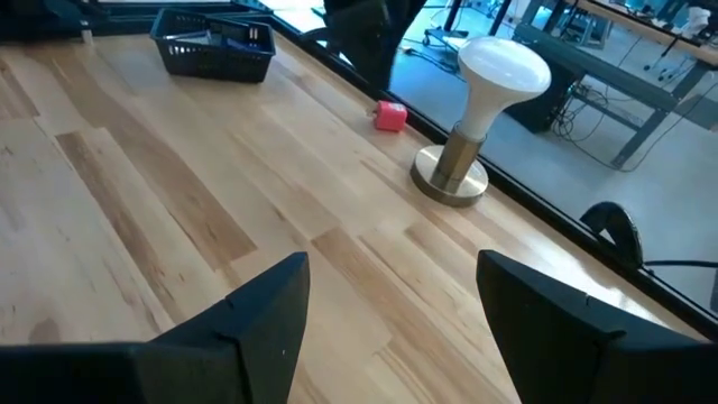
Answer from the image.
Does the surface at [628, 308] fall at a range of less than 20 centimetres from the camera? no
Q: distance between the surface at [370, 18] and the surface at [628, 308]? 40.2 centimetres
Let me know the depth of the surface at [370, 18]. 33.6 centimetres
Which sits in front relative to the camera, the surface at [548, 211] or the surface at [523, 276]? the surface at [523, 276]
